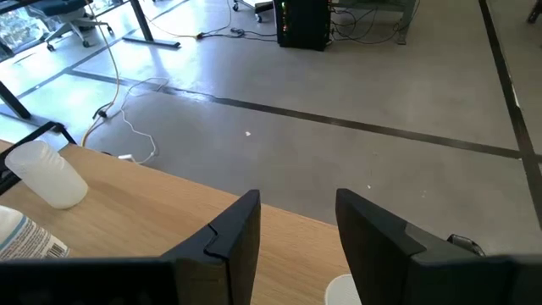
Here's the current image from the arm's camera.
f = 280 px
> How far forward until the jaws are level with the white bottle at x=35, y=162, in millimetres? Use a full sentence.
In the pointing direction, the distance still to close between the jaws and the white bottle at x=35, y=162 is 107 millimeters.
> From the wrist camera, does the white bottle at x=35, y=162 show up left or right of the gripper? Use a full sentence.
The white bottle at x=35, y=162 is positioned to the gripper's left.
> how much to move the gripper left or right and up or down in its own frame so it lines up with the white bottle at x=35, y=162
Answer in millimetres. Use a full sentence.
The alignment correction needed for the white bottle at x=35, y=162 in the end effector's frame is 207 millimeters to the left and 29 millimeters down.
